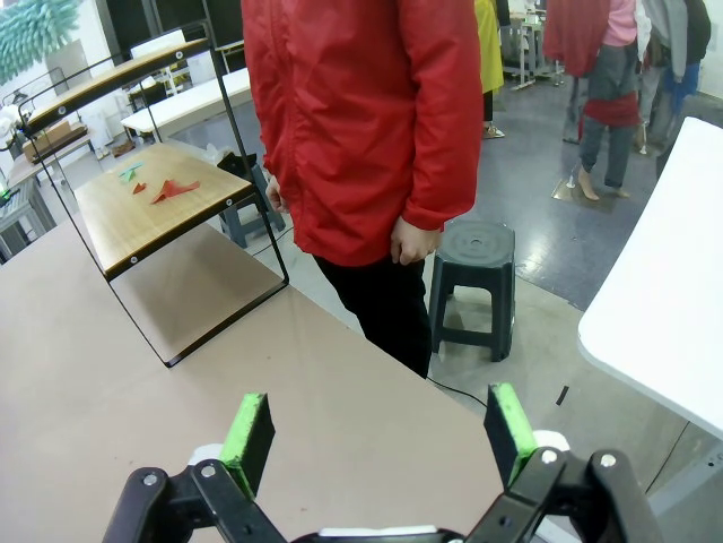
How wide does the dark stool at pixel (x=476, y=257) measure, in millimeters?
Around 274 mm, I'd say.

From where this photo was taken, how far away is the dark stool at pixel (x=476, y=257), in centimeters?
Maybe 126.6 cm.

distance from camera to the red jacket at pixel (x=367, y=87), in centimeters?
Close to 51.2 cm.

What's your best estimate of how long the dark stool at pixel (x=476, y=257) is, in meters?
Best guess, 0.432 m.

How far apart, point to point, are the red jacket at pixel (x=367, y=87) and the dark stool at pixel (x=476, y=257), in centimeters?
They're about 85.5 cm apart.

